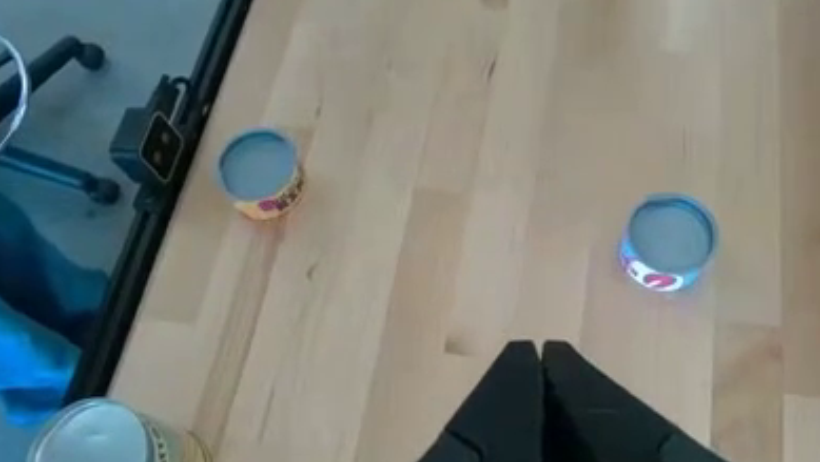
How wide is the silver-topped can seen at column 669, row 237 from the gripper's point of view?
2.4 inches
